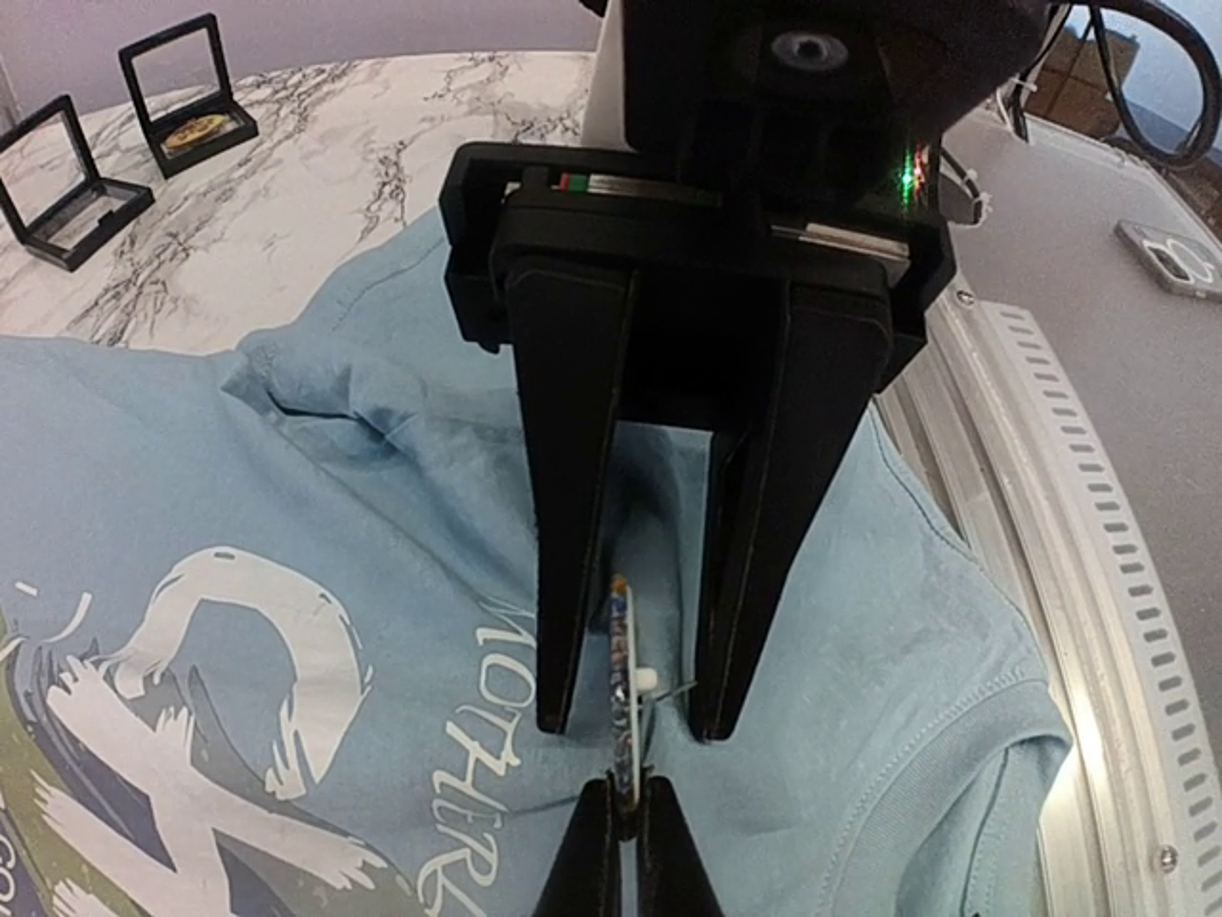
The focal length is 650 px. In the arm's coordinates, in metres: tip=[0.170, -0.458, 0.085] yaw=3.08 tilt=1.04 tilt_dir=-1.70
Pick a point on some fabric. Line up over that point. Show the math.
Fabric: at (270, 543)
Where the gripper would land: (603, 828)
Error right in the image ≈ -0.107 m
Error up in the image ≈ 0.078 m
Image right, in the arm's axes = (cos(yaw), sin(yaw)) = (cos(3.08), sin(3.08)) = (-0.998, 0.062)
Image up, in the arm's axes = (-sin(yaw), cos(yaw)) = (-0.062, -0.998)
Move = error right × image right + error up × image up = -0.107 × (-0.998, 0.062) + 0.078 × (-0.062, -0.998) = (0.102, -0.084) m
New position = tip + move = (0.170, -0.458) + (0.102, -0.084) = (0.272, -0.542) m
Length of the move = √(0.102² + (-0.084)²) = 0.132 m
Lined up before the move (within 0.02 m)? 0.132 ≥ 0.02, so no
